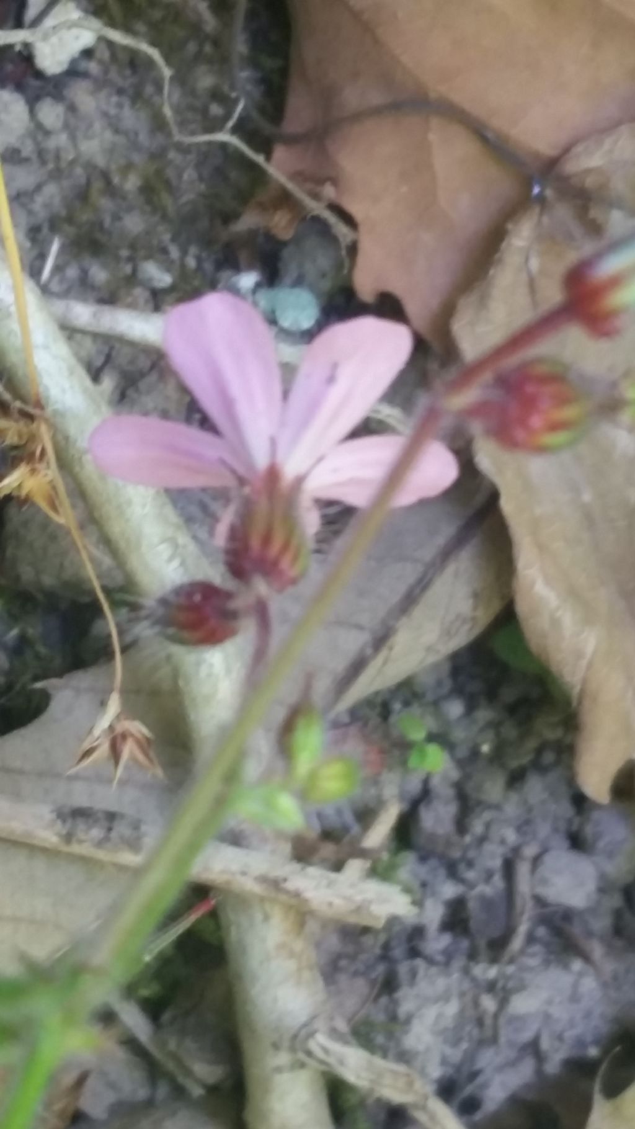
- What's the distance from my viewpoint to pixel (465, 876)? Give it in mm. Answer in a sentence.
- The depth is 133 millimeters.
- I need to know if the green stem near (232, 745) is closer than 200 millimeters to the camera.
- Yes
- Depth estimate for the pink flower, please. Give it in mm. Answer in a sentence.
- That's 94 millimeters.
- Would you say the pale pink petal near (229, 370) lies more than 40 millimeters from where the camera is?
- Yes
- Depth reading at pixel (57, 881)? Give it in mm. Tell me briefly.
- Around 121 millimeters.
